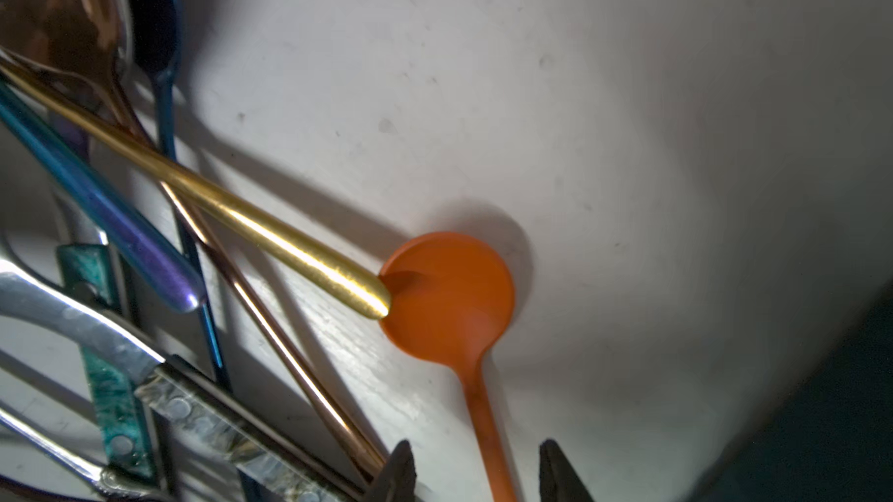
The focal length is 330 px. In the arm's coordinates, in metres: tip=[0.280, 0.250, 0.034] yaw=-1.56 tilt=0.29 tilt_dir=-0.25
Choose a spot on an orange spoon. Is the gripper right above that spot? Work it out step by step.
Orange spoon: pixel (450, 294)
Going straight down, the gripper lands at: (466, 415)
Gap right in the picture ≈ -0.006 m
Gap up in the picture ≈ 0.041 m
Picture right, in the arm's axes = (cos(yaw), sin(yaw)) = (cos(-1.56), sin(-1.56)) = (0.011, -1.000)
Picture up, in the arm's axes = (-sin(yaw), cos(yaw)) = (1.000, 0.011)
Move = gap right × picture right + gap up × picture up = -0.006 × (0.011, -1.000) + 0.041 × (1.000, 0.011) = (0.041, 0.006) m
Target = tip + move = (0.280, 0.250) + (0.041, 0.006) = (0.321, 0.256) m
Distance to move = √(0.041² + 0.006²) = 0.041 m
Lined up (within 0.02 m)? 0.041 ≥ 0.02, so no
